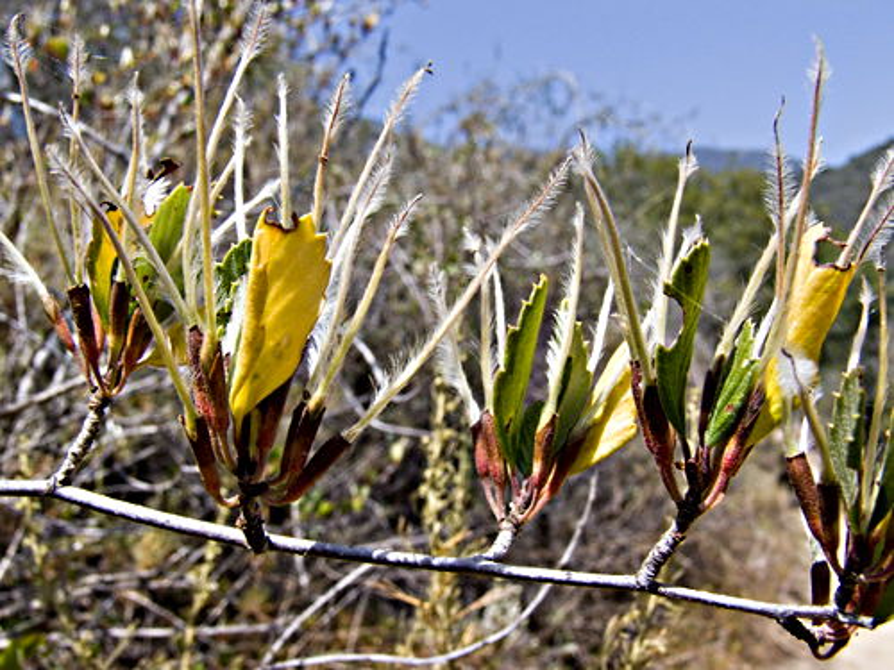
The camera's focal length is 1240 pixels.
Query: What's the camera depth reading for the feathery plume at <451, 349>?
Result: 130 millimeters
Query: Which is nearer in depth, the surface at <290, 233> or the small side twig at <83, 442>?
Result: The surface at <290, 233>
Query: Tell me how far into the scene the curled leaf at <278, 309> sits, measured from the camera.
Result: 112 millimeters
Query: Estimate how far from the lens the green leaf at <685, 340> is.
Result: 116 millimeters
